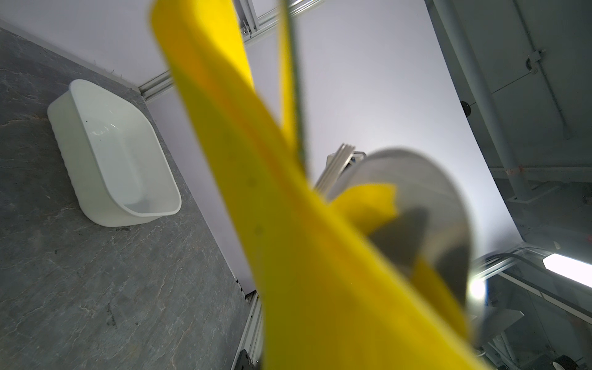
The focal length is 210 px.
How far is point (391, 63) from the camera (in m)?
0.689
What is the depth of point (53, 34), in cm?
40.4
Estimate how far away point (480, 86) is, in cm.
183.7
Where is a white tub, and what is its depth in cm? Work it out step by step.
Location: (124, 184)
Edges: (66, 167), (155, 135)
Apparent size = sqrt((155 - 66)^2 + (167 - 135)^2) = 95 px
Physical size: about 17.0 cm
Depth = focal length * physical size / apparent size = 210 * 17.0 / 95 = 37.6 cm
